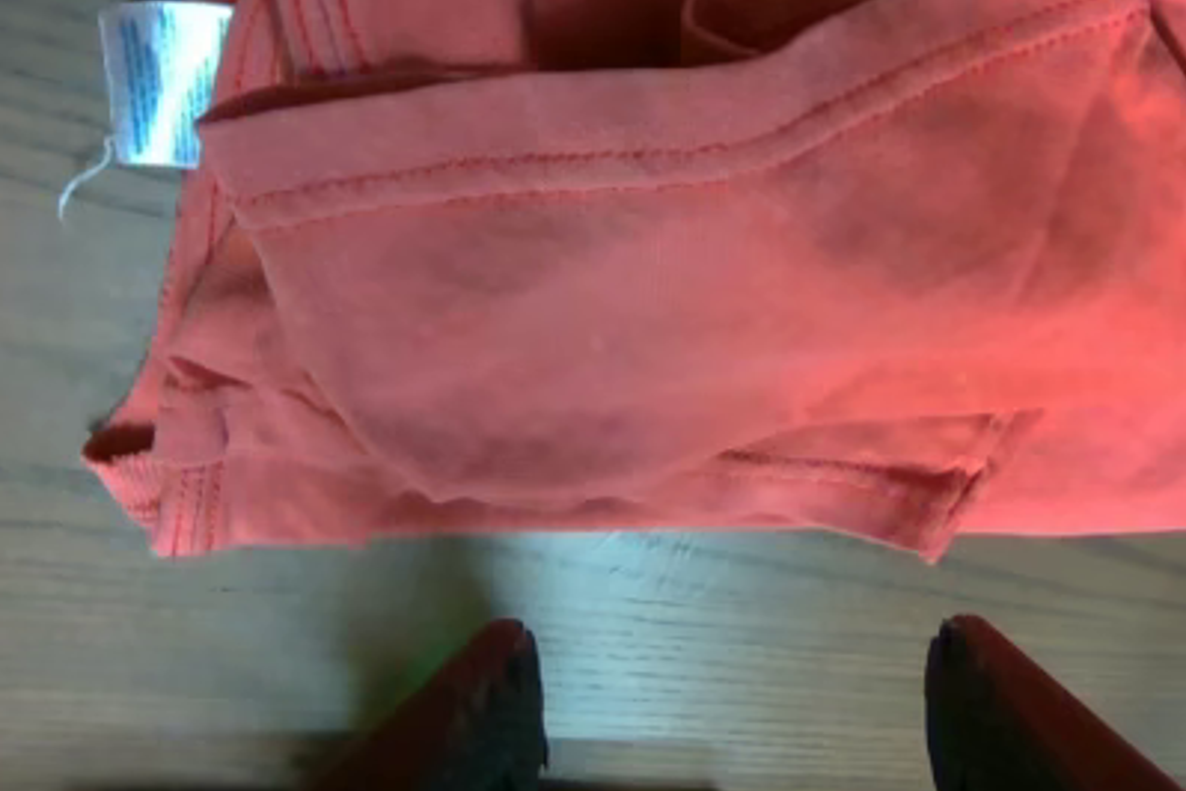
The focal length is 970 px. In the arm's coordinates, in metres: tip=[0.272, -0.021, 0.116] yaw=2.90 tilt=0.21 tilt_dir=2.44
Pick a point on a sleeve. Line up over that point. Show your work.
Sleeve: at (759, 269)
Spot straight below the gripper: (631, 232)
Offset right in the image ≈ 0.024 m
Offset up in the image ≈ -0.009 m
Image right, in the arm's axes = (cos(yaw), sin(yaw)) = (cos(2.90), sin(2.90)) = (-0.971, 0.239)
Image up, in the arm's axes = (-sin(yaw), cos(yaw)) = (-0.239, -0.971)
Move = offset right × image right + offset up × image up = 0.024 × (-0.971, 0.239) + (-0.009) × (-0.239, -0.971) = (-0.021, 0.014) m
Goal = tip + move = (0.272, -0.021) + (-0.021, 0.014) = (0.251, -0.007) m
Length of the move = √((-0.021)² + 0.014²) = 0.025 m
Lined up before the move (within 0.02 m)? 0.025 ≥ 0.02, so no
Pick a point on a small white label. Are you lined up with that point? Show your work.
Small white label: at (167, 84)
Spot straight below the gripper: (631, 232)
Offset right in the image ≈ -0.081 m
Offset up in the image ≈ 0.023 m
Image right, in the arm's axes = (cos(yaw), sin(yaw)) = (cos(2.90), sin(2.90)) = (-0.971, 0.239)
Image up, in the arm's axes = (-sin(yaw), cos(yaw)) = (-0.239, -0.971)
Move = offset right × image right + offset up × image up = -0.081 × (-0.971, 0.239) + 0.023 × (-0.239, -0.971) = (0.073, -0.042) m
Goal = tip + move = (0.272, -0.021) + (0.073, -0.042) = (0.345, -0.063) m
Length of the move = √(0.073² + (-0.042)²) = 0.084 m
Lined up (within 0.02 m)? 0.084 ≥ 0.02, so no
